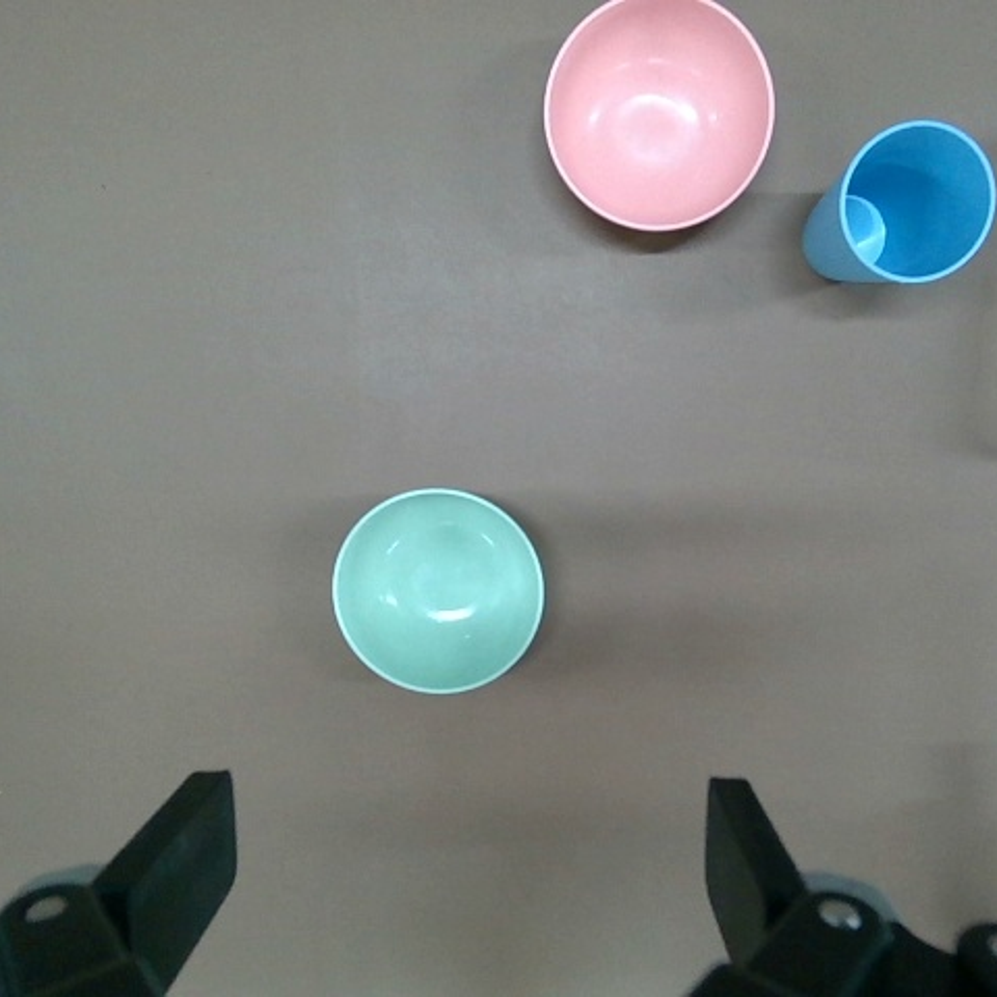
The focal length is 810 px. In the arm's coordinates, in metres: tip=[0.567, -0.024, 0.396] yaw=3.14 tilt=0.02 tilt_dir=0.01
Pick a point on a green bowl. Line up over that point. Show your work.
Green bowl: at (439, 576)
Spot straight below the gripper: (519, 528)
Offset right in the image: about -0.057 m
Offset up in the image: about -0.038 m
Image right, in the arm's axes = (cos(yaw), sin(yaw)) = (cos(3.14), sin(3.14)) = (-1.000, 0.002)
Image up, in the arm's axes = (-sin(yaw), cos(yaw)) = (-0.002, -1.000)
Move = offset right * image right + offset up * image up = -0.057 * (-1.000, 0.002) + (-0.038) * (-0.002, -1.000) = (0.057, 0.038) m
Goal = tip + move = (0.567, -0.024) + (0.057, 0.038) = (0.624, 0.014) m
Distance to move = sqrt(0.057^2 + 0.038^2) = 0.069 m
Lined up before the move (within 0.02 m)? 0.069 >= 0.02, so no
